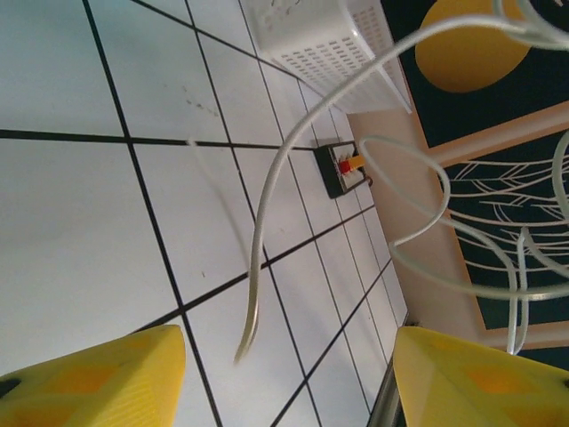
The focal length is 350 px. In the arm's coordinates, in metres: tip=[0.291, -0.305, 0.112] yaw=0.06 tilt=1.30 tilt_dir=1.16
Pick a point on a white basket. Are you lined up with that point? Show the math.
White basket: at (318, 39)
Spot straight below the gripper: (69, 374)
Error right in the image: about 0.102 m
Error up in the image: about 0.312 m
Image right, in the arm's axes = (cos(yaw), sin(yaw)) = (cos(0.06), sin(0.06)) = (0.998, 0.060)
Image up, in the arm's axes = (-sin(yaw), cos(yaw)) = (-0.060, 0.998)
Move = error right * image right + error up * image up = 0.102 * (0.998, 0.060) + 0.312 * (-0.060, 0.998) = (0.083, 0.317) m
New position = tip + move = (0.291, -0.305) + (0.083, 0.317) = (0.374, 0.012) m
Distance to move = sqrt(0.083^2 + 0.317^2) = 0.328 m
Lined up (within 0.02 m)? 0.328 >= 0.02, so no
